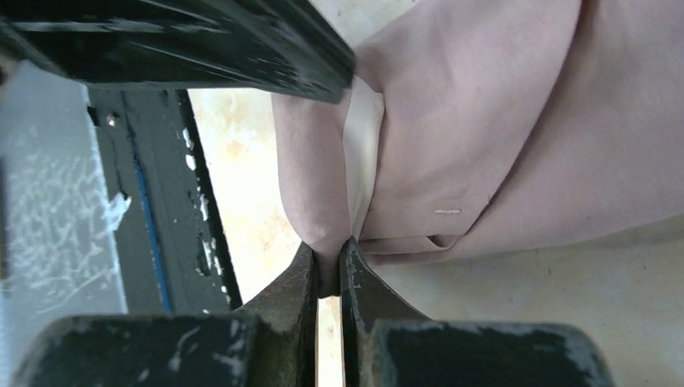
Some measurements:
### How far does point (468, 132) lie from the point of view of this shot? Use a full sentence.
The distance from the camera to point (468, 132) is 11.9 cm.

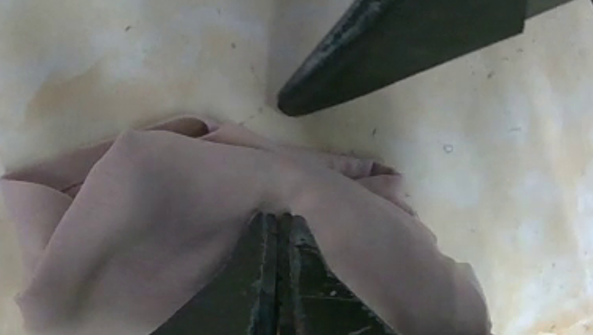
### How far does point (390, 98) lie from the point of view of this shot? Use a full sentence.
The distance from the camera to point (390, 98) is 19.6 cm.

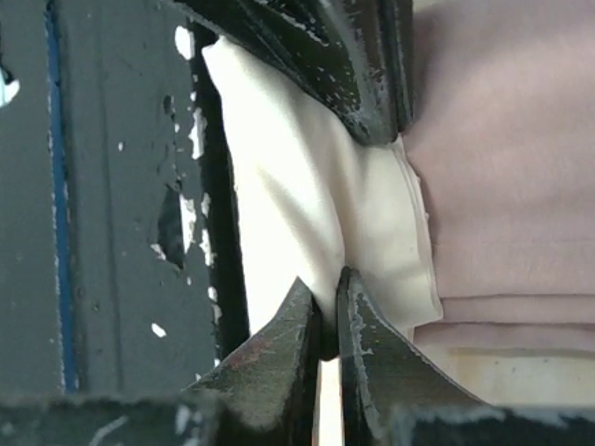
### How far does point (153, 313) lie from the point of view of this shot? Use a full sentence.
The distance from the camera to point (153, 313) is 19.8 cm.

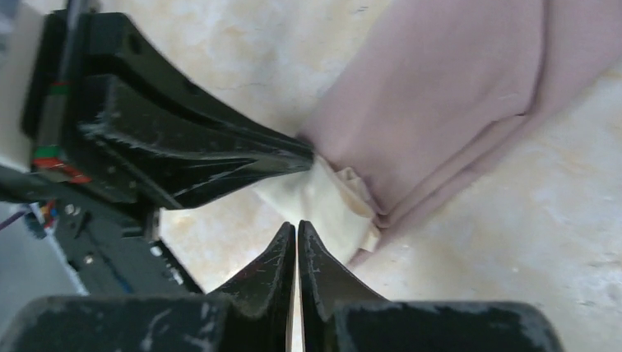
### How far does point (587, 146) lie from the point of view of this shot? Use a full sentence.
The distance from the camera to point (587, 146) is 15.1 cm.

